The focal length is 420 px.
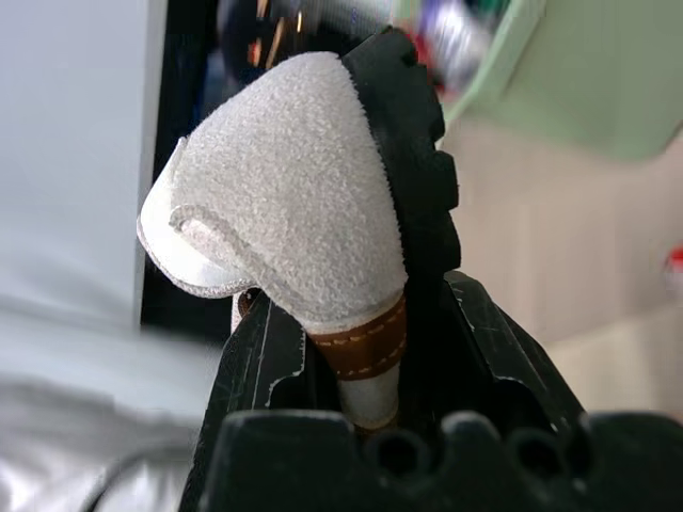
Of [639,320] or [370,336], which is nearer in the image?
[370,336]

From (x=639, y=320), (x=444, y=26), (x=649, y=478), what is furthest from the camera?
(x=444, y=26)

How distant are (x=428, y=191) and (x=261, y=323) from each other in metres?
0.033

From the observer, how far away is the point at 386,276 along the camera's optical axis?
0.188 ft

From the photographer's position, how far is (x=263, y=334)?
0.066 meters

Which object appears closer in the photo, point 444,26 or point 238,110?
point 238,110

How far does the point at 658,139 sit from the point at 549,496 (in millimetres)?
299

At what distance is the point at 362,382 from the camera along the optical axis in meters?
0.064

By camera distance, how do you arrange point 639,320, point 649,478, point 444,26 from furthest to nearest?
point 444,26, point 639,320, point 649,478

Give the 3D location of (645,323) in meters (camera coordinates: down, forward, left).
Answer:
(0.039, 0.237, -0.175)

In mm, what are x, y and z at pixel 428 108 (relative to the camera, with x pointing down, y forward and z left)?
(-23, 64, -14)

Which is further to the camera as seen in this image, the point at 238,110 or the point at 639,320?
the point at 639,320

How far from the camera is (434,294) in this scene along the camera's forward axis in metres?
0.068

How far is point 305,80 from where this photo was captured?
0.204 feet

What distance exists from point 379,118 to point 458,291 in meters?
0.032

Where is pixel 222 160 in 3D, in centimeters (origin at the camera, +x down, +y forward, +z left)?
(-1.4, 6.0, 1.7)

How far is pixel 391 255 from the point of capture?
58mm

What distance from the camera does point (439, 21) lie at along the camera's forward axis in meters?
0.350

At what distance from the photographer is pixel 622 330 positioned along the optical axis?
0.248m

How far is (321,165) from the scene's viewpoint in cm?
5.7

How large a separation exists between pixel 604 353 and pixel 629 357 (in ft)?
0.051

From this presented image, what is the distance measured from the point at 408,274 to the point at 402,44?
37 mm
